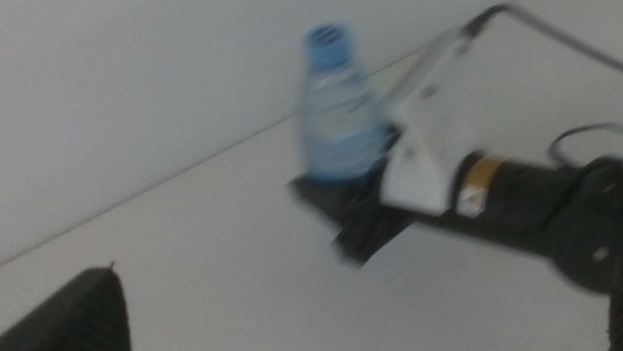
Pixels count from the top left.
What's the distance to the bottle at x=342, y=124 from the camera position? -> 20.3in
If I wanted my jaws lined up with the bottle at x=342, y=124, how far would I slide sideways? -> left by 0.2in
